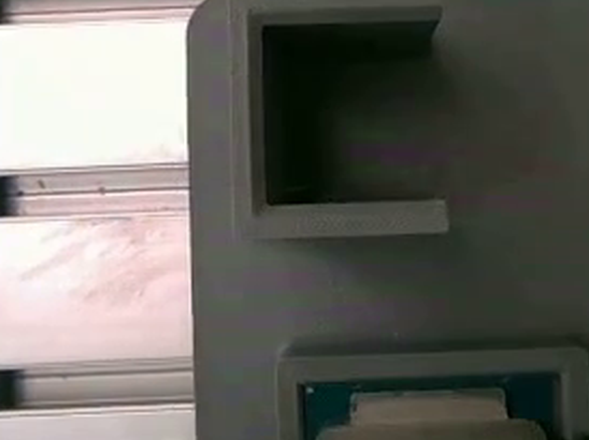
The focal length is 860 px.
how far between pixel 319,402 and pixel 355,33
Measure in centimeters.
6.8 centimeters
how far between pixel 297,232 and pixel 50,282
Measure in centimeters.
7.2 centimeters
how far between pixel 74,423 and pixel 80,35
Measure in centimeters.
8.0 centimeters
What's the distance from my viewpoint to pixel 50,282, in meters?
0.183 meters
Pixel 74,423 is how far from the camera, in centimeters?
18.3 centimeters
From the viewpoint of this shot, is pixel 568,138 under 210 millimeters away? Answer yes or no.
Yes
